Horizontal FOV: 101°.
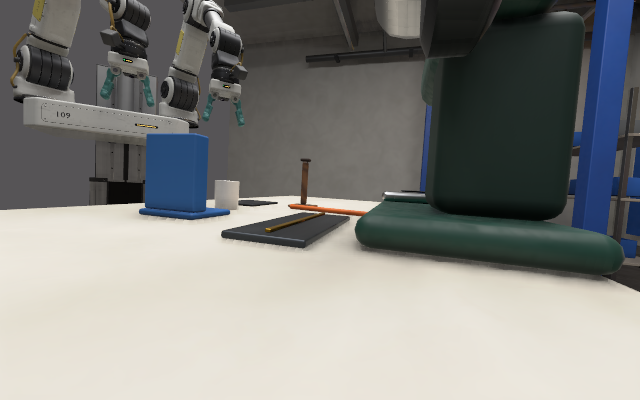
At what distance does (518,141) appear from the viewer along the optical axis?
0.377 meters

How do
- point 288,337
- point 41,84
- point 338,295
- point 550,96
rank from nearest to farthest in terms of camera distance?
point 288,337, point 338,295, point 550,96, point 41,84

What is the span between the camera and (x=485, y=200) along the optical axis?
0.392 metres

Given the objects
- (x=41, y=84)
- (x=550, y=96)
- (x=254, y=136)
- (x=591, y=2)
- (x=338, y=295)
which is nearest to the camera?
(x=338, y=295)

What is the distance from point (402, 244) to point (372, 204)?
1109 millimetres

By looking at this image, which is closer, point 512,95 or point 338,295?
point 338,295

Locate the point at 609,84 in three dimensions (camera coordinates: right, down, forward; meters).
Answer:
(2.570, -1.025, 2.359)

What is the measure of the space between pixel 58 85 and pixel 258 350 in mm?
1101

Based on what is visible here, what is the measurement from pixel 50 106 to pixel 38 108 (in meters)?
0.027

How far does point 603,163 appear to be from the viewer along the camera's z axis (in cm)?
239.0

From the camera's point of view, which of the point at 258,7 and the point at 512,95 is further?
the point at 258,7

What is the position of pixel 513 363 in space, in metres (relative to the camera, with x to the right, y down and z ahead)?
(0.098, 0.083, 0.135)

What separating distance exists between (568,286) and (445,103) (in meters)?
0.284

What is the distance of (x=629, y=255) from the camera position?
270.4 cm

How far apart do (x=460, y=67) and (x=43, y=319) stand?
0.515m

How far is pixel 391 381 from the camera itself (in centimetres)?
11.7

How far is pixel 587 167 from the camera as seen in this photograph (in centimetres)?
245.0

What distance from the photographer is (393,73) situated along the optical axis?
561.6 centimetres

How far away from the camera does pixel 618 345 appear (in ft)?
0.517

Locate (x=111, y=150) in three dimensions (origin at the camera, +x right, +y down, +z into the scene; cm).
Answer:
(-79.3, -18.8, 101.1)

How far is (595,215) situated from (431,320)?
3.312 meters

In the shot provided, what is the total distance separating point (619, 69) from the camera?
233.6 cm
